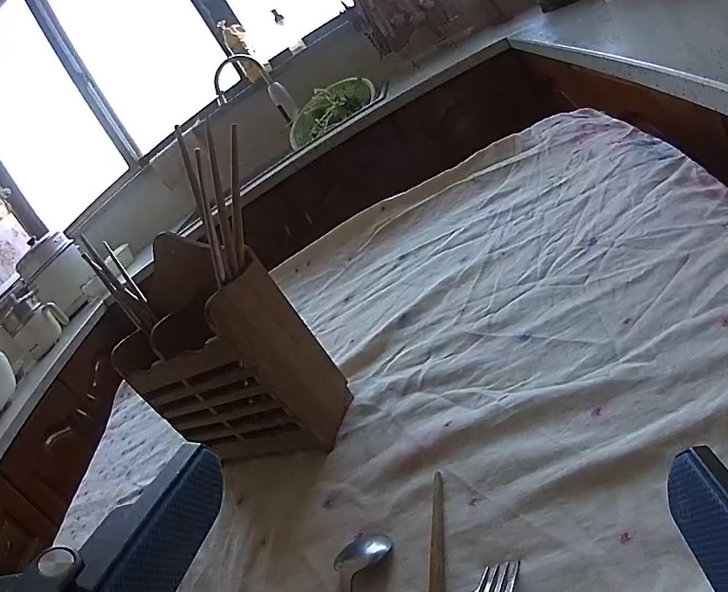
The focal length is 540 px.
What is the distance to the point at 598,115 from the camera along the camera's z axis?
0.568 m

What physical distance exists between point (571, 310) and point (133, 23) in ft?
7.230

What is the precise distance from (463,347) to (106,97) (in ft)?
7.285

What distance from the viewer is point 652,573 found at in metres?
0.172

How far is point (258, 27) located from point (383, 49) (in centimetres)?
56.0

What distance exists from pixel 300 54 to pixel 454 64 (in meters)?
0.721

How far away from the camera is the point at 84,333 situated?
1.467m

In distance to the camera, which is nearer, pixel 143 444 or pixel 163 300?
pixel 163 300

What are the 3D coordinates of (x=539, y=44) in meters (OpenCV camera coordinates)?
(0.316, -0.476, 0.893)

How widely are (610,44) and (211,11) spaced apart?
5.596ft

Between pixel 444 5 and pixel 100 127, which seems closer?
pixel 444 5

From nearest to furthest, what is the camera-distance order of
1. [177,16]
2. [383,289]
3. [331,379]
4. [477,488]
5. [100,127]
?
[477,488], [331,379], [383,289], [177,16], [100,127]

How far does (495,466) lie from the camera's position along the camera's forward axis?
0.275 meters

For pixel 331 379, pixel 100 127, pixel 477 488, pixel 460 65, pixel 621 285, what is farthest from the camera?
pixel 100 127

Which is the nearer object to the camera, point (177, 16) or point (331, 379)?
point (331, 379)

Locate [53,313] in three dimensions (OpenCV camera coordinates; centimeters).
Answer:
(-104.5, 6.0, 158.5)

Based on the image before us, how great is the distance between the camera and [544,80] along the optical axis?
1072 mm

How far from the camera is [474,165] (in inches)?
24.40

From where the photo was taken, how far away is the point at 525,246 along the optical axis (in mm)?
436

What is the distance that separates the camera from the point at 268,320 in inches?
14.48

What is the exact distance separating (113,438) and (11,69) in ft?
7.177

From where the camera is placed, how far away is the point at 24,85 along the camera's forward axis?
1971mm

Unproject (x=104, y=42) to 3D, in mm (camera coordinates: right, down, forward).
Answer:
(-1138, -1049, 1909)
